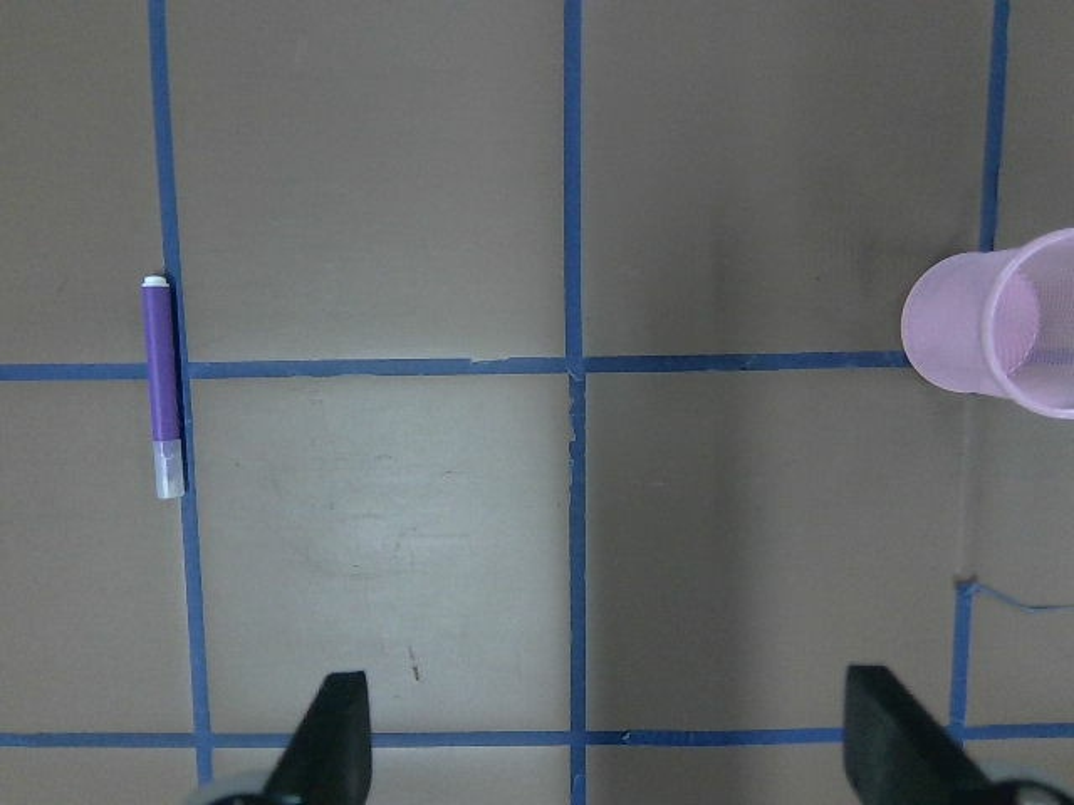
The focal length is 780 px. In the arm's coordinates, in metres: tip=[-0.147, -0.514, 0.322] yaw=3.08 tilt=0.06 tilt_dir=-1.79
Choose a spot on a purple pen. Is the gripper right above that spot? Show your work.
Purple pen: pixel (155, 289)
Going straight down, the gripper lands at: (561, 469)
Error right in the image ≈ -0.240 m
Error up in the image ≈ 0.115 m
Image right, in the arm's axes = (cos(yaw), sin(yaw)) = (cos(3.08), sin(3.08)) = (-0.998, 0.062)
Image up, in the arm's axes = (-sin(yaw), cos(yaw)) = (-0.062, -0.998)
Move = error right × image right + error up × image up = -0.240 × (-0.998, 0.062) + 0.115 × (-0.062, -0.998) = (0.232, -0.130) m
Target = tip + move = (-0.147, -0.514) + (0.232, -0.130) = (0.085, -0.644) m
Distance to move = √(0.232² + (-0.130)²) = 0.266 m
Lined up (within 0.02 m)? 0.266 ≥ 0.02, so no
